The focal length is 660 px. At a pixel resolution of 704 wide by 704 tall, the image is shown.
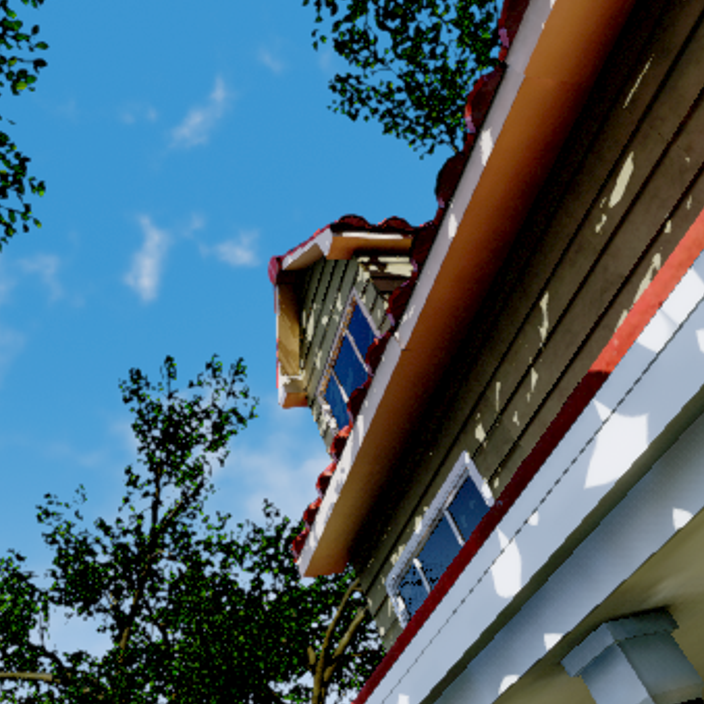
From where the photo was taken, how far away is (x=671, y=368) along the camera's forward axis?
48.6 inches

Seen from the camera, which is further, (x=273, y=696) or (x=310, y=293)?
(x=273, y=696)

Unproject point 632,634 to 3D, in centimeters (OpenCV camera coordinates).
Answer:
(64, 66, 155)

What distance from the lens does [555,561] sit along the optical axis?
59.9 inches

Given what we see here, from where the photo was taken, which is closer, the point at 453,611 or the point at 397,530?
the point at 453,611

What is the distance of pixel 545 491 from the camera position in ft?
4.95

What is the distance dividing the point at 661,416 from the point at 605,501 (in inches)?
9.1

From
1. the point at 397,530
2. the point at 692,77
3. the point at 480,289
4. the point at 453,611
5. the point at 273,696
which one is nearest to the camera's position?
the point at 453,611

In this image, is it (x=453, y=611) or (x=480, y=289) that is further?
(x=480, y=289)

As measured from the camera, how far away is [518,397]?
472cm

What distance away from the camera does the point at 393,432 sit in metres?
5.83

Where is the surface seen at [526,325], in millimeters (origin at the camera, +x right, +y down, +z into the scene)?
(1148, -152, 4659)

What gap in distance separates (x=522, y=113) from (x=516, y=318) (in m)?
1.31

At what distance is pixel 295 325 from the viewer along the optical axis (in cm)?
839

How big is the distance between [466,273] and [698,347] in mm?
3688

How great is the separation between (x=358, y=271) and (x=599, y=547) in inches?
221

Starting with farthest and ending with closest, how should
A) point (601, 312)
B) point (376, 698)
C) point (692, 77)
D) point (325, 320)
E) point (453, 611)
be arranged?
point (325, 320) → point (601, 312) → point (692, 77) → point (376, 698) → point (453, 611)

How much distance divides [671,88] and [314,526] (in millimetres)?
4807

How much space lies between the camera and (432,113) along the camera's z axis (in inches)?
1165

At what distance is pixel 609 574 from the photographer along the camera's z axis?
1.42 meters

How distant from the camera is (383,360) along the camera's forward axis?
5.41 m

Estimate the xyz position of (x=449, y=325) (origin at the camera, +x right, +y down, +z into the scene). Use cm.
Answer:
(71, -17, 514)

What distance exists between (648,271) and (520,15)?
1706mm
